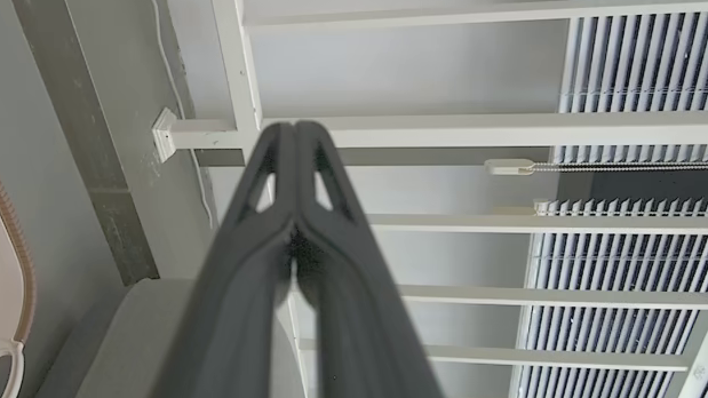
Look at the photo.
* **the surface at [477, 376] depth:** 1.390 m
* **lens-to-surface at [705, 347] distance:** 1.152 m
* **camera depth of the surface at [105, 92]:** 0.753 m
* **the surface at [373, 87] camera distance:** 1.134 m
* **depth to the surface at [116, 151]:** 0.793 m
* **the surface at [116, 151]–the surface at [373, 87] distance:** 0.544 m
* **depth of the surface at [698, 328]:** 1.156 m
